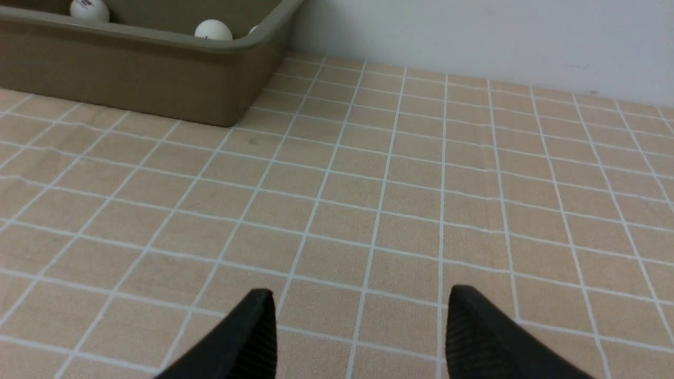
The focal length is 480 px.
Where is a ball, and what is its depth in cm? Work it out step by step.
Location: (211, 29)
Endpoints: (197, 27), (230, 31)
Size in the image = √((230 - 197)² + (31 - 27)²) = 33 px
Actual size ≈ 3.4 cm
Depth = focal length · actual size / size in the image = 480 · 3.4 / 33 = 49.5 cm
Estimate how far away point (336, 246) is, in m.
0.330
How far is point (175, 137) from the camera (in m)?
0.411
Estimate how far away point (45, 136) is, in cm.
39.4
